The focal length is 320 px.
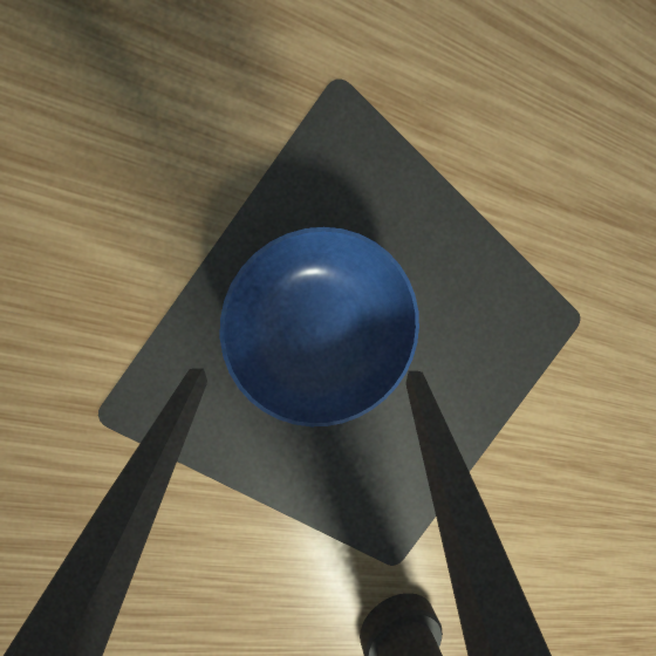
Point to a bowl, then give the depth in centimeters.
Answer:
[319, 327], 27.9 centimeters

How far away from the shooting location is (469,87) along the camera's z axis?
0.895ft

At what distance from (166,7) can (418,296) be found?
0.282 meters

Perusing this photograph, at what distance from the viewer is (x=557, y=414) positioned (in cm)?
35.8

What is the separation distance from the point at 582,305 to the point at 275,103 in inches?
13.83

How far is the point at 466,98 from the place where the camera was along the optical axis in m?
0.274

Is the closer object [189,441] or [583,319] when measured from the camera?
[189,441]

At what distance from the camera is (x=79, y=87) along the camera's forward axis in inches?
8.62

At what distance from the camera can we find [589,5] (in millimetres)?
282

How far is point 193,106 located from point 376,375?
0.247 metres

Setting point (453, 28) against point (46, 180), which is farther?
point (453, 28)

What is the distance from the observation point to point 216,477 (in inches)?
11.36

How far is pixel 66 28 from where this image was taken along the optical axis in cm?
21.2

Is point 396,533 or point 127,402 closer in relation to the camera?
point 127,402

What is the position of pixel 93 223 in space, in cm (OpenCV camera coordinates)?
(-17.0, -7.6, 23.5)

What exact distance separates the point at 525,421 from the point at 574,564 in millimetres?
227

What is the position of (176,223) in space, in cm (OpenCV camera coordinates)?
(-11.5, -8.0, 24.6)

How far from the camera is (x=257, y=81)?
0.240m
